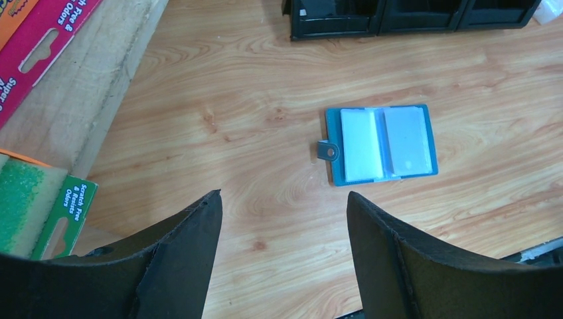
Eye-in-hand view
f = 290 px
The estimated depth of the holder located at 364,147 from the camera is 381 mm.
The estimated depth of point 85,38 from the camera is 150 mm.
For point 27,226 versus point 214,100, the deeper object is point 214,100.
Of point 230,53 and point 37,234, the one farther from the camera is point 230,53.
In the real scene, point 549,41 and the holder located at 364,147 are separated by 385 mm, point to point.
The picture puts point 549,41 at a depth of 467 mm.
